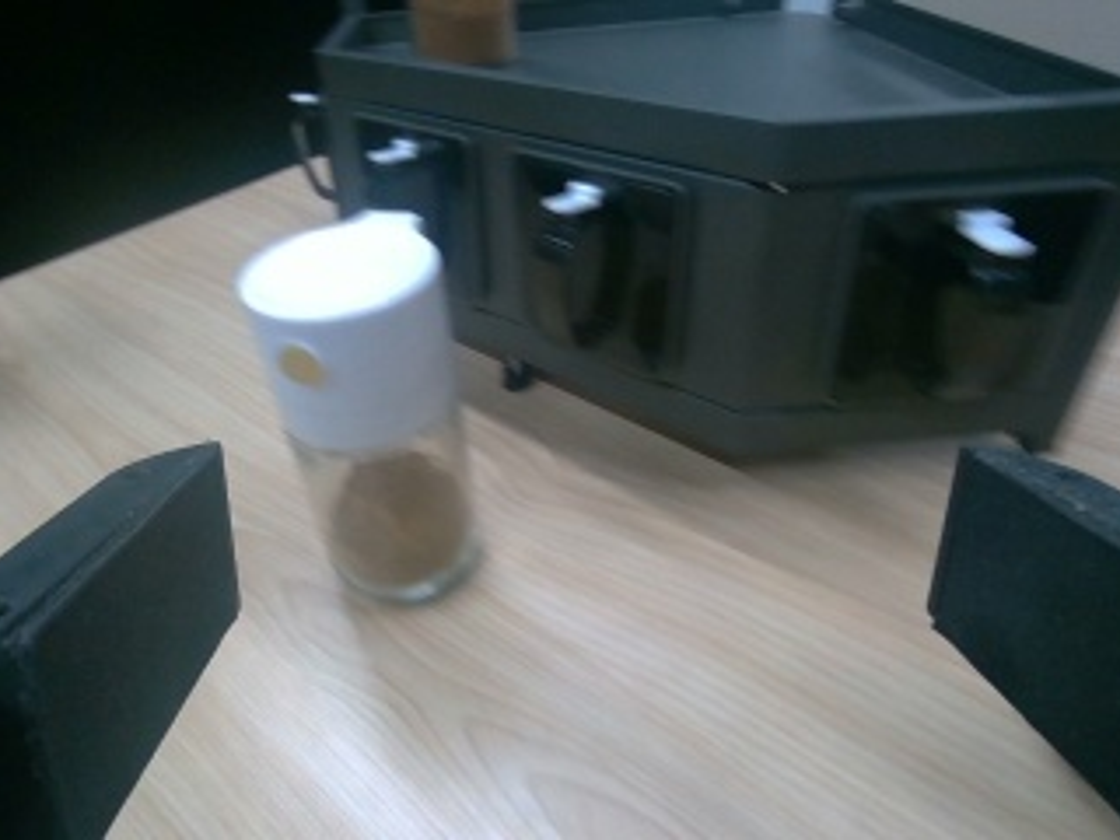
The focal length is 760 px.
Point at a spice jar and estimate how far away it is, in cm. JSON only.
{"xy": [341, 288], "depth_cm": 23.0}
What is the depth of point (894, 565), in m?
0.29
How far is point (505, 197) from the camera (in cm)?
31.6
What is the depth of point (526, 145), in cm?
29.7
